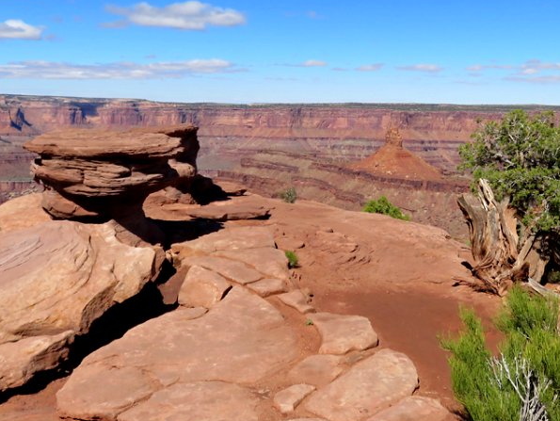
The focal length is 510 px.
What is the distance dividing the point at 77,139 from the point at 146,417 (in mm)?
8070

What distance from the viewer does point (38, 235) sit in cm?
1044

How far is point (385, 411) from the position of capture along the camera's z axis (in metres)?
6.20

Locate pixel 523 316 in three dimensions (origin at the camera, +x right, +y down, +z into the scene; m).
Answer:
(2.86, 1.25, 5.80)

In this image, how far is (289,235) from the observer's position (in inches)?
569

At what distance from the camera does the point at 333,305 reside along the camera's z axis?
410 inches

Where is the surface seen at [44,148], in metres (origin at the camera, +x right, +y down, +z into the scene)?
(-5.25, -1.44, 12.22)

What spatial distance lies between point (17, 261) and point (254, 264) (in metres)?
4.38

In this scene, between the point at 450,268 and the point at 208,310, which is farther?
the point at 450,268

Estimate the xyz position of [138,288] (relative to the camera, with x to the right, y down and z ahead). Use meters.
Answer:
(-2.38, 1.31, 9.30)

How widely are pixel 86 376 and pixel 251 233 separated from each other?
6.76 m

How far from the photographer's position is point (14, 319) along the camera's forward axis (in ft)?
27.4

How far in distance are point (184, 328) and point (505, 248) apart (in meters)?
6.54

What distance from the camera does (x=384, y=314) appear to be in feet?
32.3

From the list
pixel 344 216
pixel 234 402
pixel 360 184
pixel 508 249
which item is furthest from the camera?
pixel 360 184

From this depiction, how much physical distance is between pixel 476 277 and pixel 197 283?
6.00 meters

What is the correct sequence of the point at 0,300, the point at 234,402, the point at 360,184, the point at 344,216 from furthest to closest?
1. the point at 360,184
2. the point at 344,216
3. the point at 0,300
4. the point at 234,402

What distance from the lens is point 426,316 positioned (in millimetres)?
9621

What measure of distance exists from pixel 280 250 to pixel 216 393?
19.4 feet

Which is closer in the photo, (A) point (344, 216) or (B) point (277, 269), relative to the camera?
(B) point (277, 269)

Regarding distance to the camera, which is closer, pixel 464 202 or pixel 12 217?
pixel 464 202

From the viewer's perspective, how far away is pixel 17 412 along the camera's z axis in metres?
7.35

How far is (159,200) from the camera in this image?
18490 mm
